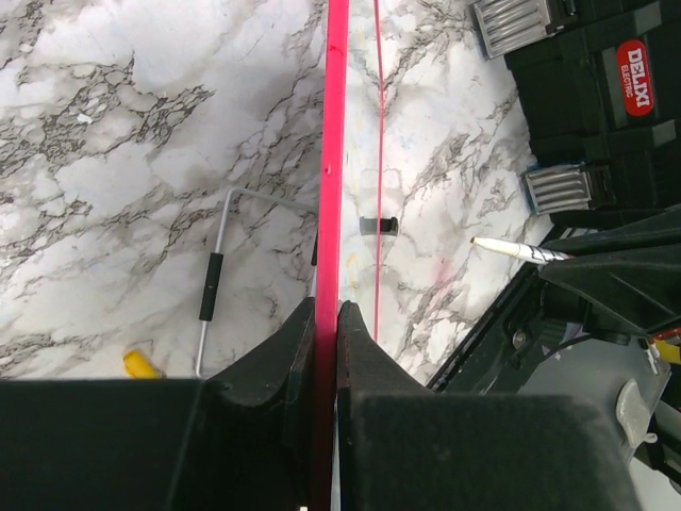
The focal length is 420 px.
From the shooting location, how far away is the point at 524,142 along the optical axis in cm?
56.5

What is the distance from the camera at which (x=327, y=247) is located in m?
0.117

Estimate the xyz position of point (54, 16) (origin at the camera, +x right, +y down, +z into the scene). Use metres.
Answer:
(-0.180, -0.152, 0.257)

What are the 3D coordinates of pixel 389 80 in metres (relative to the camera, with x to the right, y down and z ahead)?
(0.047, -0.182, 0.419)

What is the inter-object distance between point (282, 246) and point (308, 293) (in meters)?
0.051

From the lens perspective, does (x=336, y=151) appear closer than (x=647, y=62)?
Yes

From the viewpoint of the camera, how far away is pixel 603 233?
10.05 inches

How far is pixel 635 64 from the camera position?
1.395 ft

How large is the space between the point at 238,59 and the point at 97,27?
97 millimetres

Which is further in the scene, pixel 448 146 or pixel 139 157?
pixel 448 146

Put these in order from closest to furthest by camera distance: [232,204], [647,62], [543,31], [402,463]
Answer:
[402,463], [232,204], [647,62], [543,31]

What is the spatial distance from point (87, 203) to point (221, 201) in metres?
0.092

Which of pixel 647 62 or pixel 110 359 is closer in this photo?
pixel 110 359

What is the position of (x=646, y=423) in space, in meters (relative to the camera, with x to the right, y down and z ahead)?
(0.635, 0.340, 0.863)

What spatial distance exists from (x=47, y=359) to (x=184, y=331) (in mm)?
88

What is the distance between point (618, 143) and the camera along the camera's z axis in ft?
1.535

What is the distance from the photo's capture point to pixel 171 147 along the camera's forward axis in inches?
11.94

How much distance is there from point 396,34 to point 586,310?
41.5 centimetres

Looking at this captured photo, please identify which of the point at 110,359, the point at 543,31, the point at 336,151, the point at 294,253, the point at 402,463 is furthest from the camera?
the point at 543,31

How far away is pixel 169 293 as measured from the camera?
0.311 metres

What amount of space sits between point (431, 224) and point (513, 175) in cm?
17.0

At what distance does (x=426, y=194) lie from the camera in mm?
462

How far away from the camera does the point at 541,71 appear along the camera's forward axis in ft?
1.639
